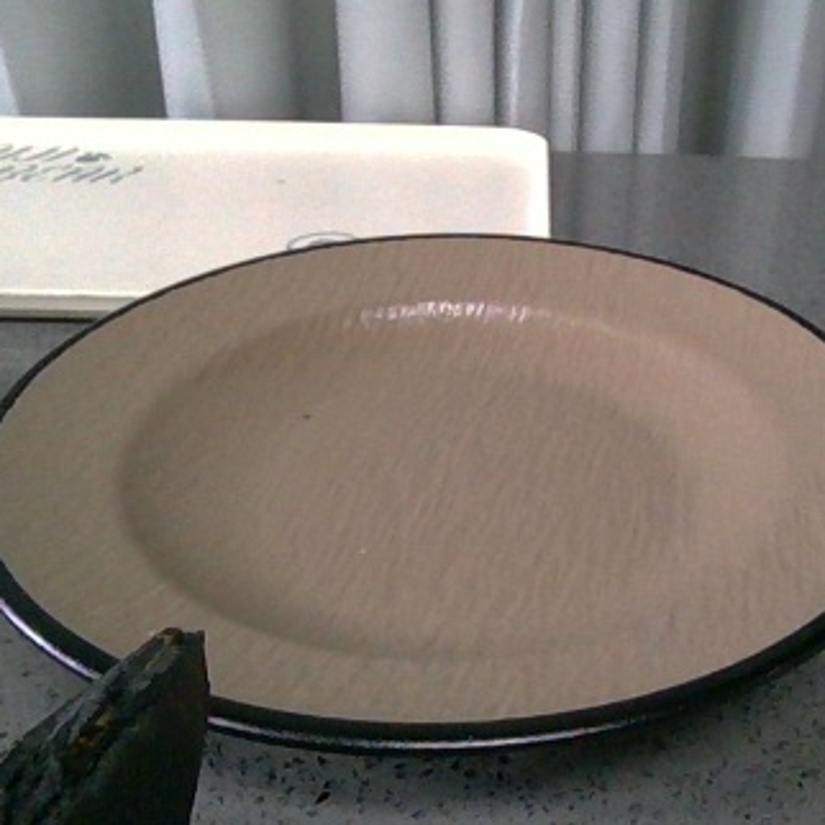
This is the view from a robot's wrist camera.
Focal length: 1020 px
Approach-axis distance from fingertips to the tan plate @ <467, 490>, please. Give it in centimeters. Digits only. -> 15.2
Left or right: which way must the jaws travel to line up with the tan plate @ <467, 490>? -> left
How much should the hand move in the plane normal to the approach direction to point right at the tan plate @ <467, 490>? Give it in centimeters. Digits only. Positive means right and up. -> -2.1, -8.0
